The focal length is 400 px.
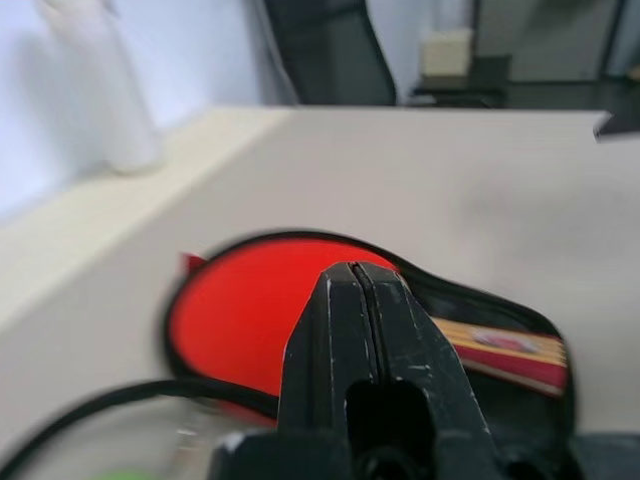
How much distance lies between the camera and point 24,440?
22.2 centimetres

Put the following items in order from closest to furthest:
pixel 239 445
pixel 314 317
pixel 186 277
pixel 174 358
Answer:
pixel 239 445 → pixel 314 317 → pixel 174 358 → pixel 186 277

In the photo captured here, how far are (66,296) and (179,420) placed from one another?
18.8 cm

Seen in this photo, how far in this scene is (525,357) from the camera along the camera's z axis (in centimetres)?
21.1

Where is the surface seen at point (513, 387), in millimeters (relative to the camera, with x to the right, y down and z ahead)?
(106, 81, 216)

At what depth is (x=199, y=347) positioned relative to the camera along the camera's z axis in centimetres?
26.1

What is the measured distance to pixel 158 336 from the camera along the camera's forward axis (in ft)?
0.913

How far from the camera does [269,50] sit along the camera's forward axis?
0.975 meters

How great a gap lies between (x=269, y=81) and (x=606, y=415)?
95.1 cm

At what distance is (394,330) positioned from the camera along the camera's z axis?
67mm

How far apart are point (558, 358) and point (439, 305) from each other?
0.079 meters

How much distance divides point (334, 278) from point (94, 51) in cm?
54.9

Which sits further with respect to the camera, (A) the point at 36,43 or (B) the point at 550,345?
(A) the point at 36,43

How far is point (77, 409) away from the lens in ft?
0.714

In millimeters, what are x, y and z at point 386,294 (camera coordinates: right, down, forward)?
(12, 10, 75)

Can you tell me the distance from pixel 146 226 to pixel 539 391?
386 millimetres

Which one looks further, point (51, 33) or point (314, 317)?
point (51, 33)

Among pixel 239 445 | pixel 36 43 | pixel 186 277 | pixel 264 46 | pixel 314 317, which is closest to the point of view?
pixel 239 445

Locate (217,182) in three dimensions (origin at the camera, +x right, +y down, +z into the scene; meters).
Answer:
(-0.129, -0.073, 0.500)

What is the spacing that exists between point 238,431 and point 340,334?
179 millimetres

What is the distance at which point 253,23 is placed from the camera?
2.992ft

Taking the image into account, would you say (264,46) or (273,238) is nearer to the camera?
(273,238)

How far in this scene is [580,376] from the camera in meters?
0.224
